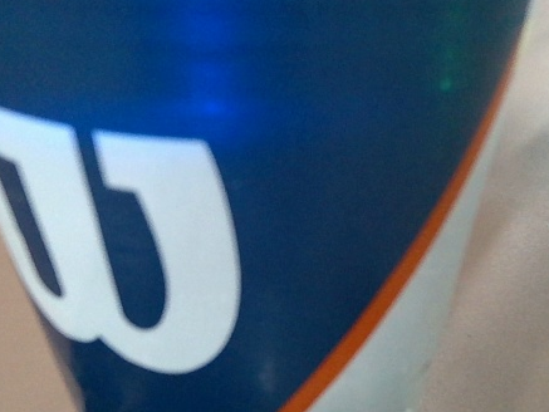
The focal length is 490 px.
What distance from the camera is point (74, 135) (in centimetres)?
5.4

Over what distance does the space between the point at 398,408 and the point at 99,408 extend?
5.0 centimetres

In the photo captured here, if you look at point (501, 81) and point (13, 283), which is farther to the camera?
point (13, 283)

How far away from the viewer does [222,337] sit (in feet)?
0.20

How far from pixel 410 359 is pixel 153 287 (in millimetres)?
41

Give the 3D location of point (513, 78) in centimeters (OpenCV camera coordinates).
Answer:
(28.6, -15.2, 58.2)

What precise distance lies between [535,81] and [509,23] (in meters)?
0.60

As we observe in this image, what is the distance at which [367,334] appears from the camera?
6.6 centimetres

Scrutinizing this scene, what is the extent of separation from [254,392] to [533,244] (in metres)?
0.32

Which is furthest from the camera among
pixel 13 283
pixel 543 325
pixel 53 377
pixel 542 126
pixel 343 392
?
pixel 542 126

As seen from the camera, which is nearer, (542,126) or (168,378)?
(168,378)

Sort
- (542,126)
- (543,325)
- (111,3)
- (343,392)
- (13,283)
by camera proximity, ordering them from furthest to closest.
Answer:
1. (542,126)
2. (13,283)
3. (543,325)
4. (343,392)
5. (111,3)

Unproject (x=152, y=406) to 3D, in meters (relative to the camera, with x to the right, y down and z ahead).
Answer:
(-0.018, 0.030, 0.071)

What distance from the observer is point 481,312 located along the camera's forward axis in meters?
0.27

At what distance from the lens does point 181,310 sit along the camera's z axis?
2.40 inches

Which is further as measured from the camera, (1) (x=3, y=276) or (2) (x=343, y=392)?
(1) (x=3, y=276)

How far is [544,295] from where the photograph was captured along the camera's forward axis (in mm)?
284

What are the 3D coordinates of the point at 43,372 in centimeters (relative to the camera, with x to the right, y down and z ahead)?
(-11.3, 8.2, 23.6)

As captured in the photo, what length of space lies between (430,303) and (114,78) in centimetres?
5.3

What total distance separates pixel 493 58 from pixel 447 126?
0.01 metres

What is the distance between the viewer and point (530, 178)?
1.295 ft

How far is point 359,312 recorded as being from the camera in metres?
0.06

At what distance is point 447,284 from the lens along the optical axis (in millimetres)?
83
